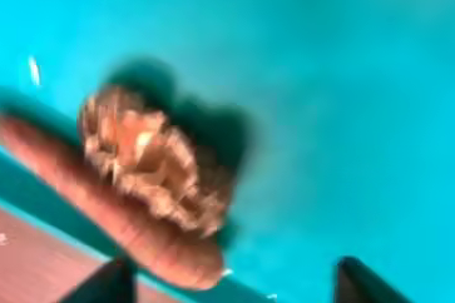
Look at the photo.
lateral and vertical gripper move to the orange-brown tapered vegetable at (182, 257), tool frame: left: 2.1 centimetres, down: 4.4 centimetres
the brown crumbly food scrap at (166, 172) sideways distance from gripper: left: 2.4 centimetres
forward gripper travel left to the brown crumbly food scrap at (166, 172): 5.5 centimetres
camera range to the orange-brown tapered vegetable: 16.4 centimetres
